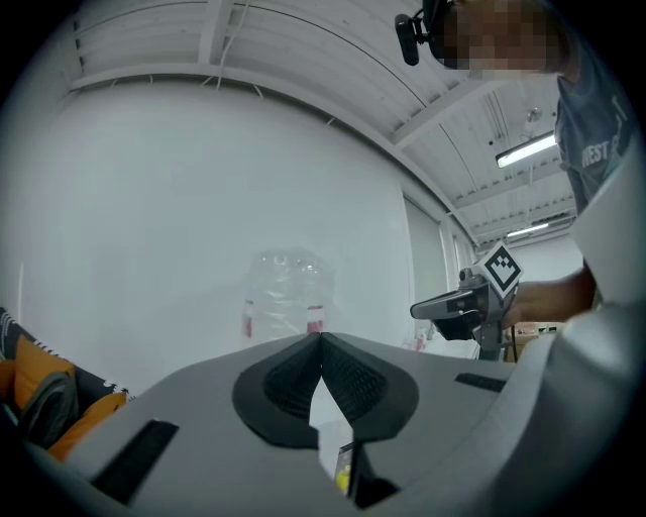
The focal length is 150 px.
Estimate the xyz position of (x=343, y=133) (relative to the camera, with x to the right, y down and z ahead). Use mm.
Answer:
(204, -1141, 1157)

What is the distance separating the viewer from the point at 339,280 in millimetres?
814

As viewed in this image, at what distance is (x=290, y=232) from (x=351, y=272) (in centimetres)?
40.9

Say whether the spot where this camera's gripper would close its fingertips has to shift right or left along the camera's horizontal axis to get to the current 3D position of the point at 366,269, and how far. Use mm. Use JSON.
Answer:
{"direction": "right", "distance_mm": 277}

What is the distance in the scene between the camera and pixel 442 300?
0.187 metres

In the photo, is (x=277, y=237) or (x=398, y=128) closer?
(x=277, y=237)

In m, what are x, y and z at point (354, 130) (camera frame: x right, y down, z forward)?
(0.329, -1.258, 1.222)

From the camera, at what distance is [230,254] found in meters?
0.584

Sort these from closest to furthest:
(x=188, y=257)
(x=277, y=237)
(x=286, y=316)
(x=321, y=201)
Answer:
(x=286, y=316) → (x=188, y=257) → (x=277, y=237) → (x=321, y=201)

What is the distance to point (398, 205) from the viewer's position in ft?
4.289

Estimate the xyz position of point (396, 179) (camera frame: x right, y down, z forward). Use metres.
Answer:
(0.797, -0.846, 1.422)

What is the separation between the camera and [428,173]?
161.3 centimetres

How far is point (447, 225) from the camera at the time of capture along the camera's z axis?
2.090 meters

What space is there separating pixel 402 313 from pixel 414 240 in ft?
3.054

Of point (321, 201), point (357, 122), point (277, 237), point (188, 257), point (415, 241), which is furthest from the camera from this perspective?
point (415, 241)

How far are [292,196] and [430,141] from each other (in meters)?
1.681

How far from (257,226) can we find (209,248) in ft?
0.760

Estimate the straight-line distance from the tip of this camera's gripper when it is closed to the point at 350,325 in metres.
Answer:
0.766

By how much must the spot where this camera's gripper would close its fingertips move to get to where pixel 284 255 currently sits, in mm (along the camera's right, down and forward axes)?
(-104, -60, 277)

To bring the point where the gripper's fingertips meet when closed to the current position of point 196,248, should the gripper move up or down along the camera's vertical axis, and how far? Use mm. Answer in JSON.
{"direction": "up", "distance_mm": 93}

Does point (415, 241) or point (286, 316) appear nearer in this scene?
point (286, 316)

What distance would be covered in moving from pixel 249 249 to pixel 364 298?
679mm

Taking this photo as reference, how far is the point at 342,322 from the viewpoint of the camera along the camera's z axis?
769 millimetres

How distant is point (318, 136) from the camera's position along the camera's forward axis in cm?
98.6

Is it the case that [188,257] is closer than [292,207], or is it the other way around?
[188,257]

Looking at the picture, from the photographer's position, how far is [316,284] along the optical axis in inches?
16.13

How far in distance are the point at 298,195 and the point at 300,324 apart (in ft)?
2.245
